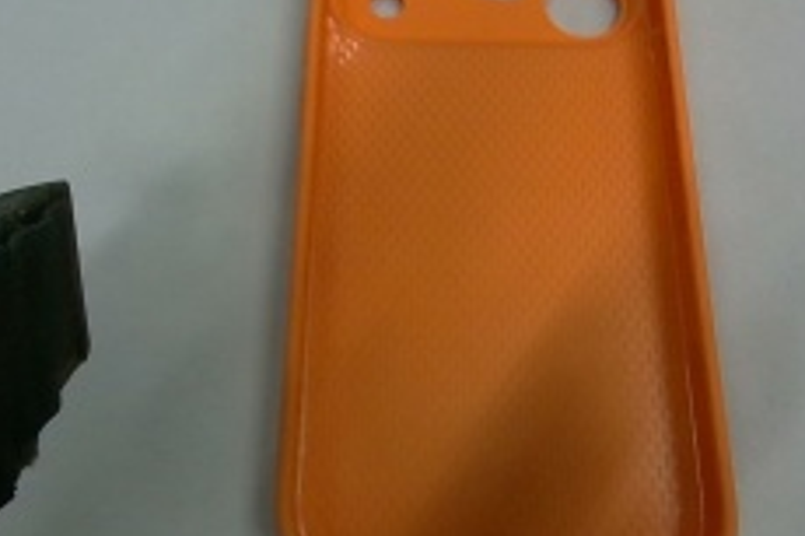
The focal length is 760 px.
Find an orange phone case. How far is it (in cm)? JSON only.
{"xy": [505, 446], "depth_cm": 13.5}
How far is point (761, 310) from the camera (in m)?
0.144
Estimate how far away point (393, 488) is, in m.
0.132
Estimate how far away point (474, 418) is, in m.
0.137
